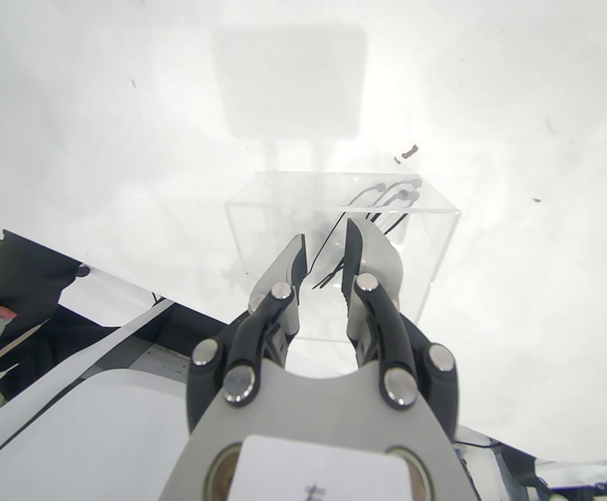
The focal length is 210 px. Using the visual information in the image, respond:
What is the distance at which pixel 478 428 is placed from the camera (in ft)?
0.902

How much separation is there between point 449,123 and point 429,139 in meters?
0.010

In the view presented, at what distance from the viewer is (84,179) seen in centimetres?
13.4

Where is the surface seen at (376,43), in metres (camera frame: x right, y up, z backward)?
(0.023, 0.080, -0.088)

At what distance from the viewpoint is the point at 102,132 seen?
0.117 meters

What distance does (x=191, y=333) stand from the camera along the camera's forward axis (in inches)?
19.37

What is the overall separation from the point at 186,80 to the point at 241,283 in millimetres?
134

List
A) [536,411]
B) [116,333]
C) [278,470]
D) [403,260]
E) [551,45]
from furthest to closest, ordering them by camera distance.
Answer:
[116,333] → [536,411] → [403,260] → [551,45] → [278,470]

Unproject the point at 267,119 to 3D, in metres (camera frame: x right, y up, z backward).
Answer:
(-0.028, 0.059, -0.107)

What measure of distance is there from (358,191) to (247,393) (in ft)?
0.315

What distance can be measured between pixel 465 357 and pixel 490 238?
134 mm

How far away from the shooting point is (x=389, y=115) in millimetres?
101

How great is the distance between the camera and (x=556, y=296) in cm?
15.1

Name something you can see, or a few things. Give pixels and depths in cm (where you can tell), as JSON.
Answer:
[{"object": "small brown crumb", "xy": [409, 153], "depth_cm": 11.0}, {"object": "clear box", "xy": [431, 246]}]

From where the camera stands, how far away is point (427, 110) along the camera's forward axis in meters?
0.099

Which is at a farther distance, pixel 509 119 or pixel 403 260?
pixel 403 260

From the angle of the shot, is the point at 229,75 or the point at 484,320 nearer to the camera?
the point at 229,75

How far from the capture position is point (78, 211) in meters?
0.147
